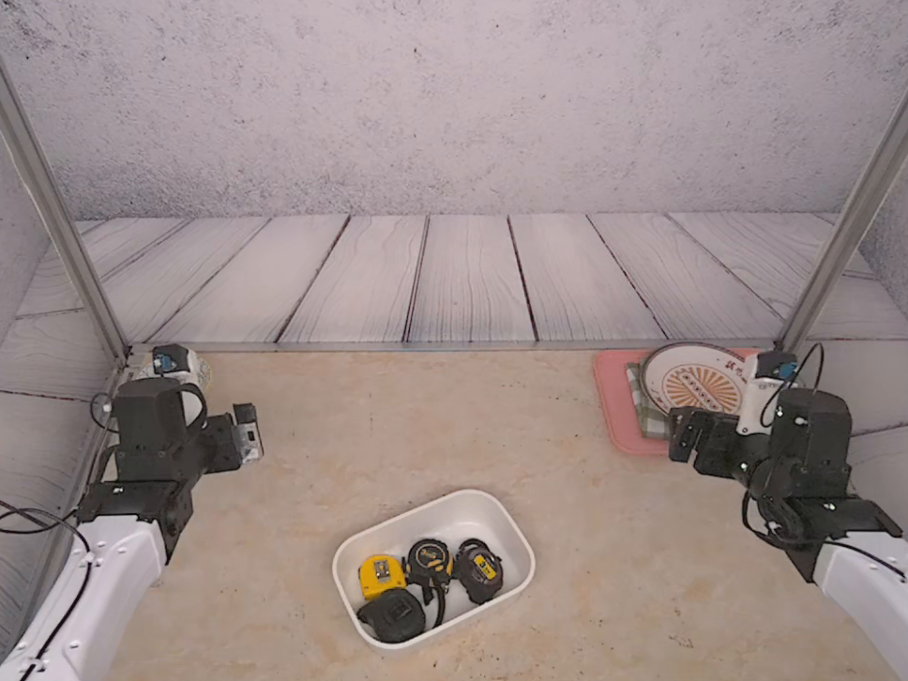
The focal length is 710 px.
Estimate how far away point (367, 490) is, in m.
1.06
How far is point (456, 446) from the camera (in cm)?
110.9
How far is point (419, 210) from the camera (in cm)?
108.0
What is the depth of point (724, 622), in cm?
91.9
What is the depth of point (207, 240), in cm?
111.5
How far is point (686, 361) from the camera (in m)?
1.19
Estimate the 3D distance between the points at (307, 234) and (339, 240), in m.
0.05
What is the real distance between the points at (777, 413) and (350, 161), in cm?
66.3
